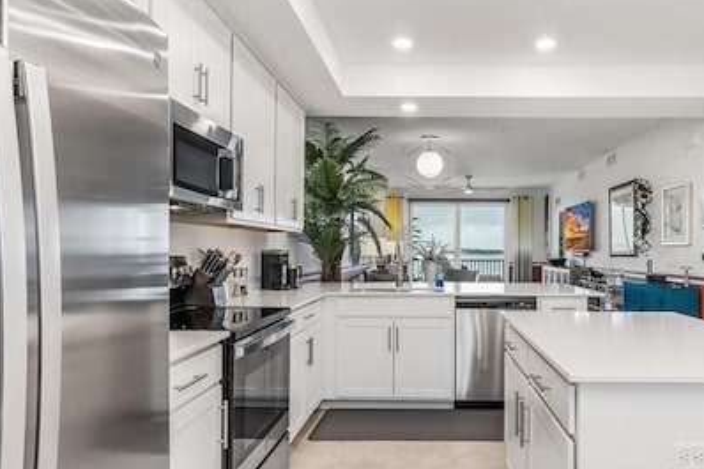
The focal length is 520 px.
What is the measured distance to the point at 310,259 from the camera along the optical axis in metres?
5.42

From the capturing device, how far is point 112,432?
1128 millimetres

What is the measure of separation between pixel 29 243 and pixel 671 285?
557 cm

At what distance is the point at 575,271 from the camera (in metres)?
7.39

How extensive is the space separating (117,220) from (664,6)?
310 centimetres

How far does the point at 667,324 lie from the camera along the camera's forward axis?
2.16 m

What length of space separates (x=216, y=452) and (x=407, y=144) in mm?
5398

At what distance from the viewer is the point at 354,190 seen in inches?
185

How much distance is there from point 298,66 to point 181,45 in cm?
127

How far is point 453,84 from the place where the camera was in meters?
4.00

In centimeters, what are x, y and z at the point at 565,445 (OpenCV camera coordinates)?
(62, 61, 139)

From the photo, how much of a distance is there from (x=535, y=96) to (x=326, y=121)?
2.36 meters

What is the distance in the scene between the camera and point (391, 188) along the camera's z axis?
1088 centimetres

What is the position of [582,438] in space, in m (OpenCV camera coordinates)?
(0.63, 0.56, 1.32)

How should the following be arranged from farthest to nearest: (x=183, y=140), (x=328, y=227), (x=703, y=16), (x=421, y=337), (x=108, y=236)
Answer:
1. (x=328, y=227)
2. (x=421, y=337)
3. (x=703, y=16)
4. (x=183, y=140)
5. (x=108, y=236)

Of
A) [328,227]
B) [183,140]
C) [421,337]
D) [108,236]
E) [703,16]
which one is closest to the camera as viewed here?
[108,236]

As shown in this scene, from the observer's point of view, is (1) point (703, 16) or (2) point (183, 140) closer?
(2) point (183, 140)

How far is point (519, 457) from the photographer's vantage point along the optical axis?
2.15 m

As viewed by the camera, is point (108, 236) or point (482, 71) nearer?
point (108, 236)

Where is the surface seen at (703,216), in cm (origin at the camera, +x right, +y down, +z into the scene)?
(334, -17, 447)

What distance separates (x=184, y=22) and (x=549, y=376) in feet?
6.74

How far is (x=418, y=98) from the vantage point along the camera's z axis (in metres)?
4.08

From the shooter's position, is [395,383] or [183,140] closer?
[183,140]
